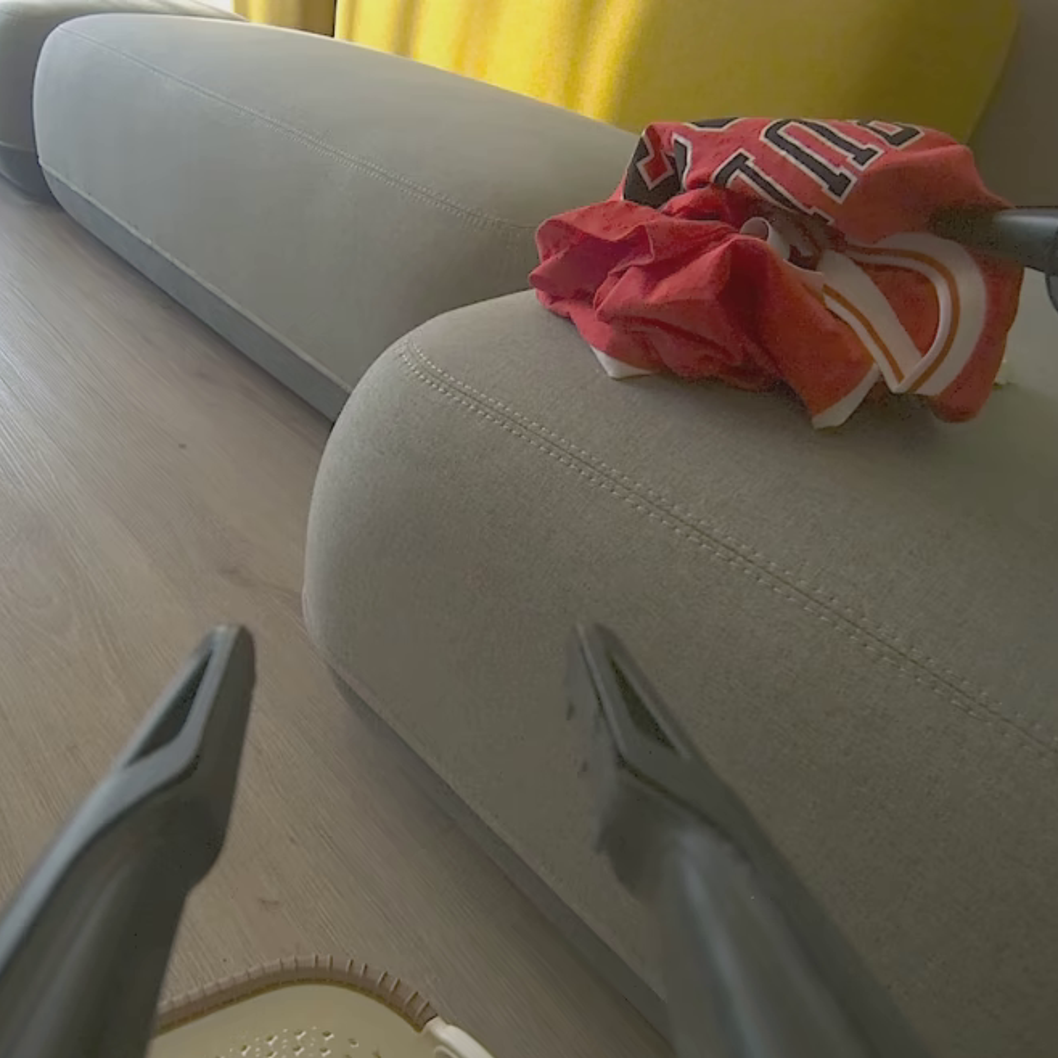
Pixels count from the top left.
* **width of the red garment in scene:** 12.2 centimetres
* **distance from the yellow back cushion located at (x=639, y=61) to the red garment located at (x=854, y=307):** 96.3 centimetres
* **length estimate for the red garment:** 22.9 centimetres
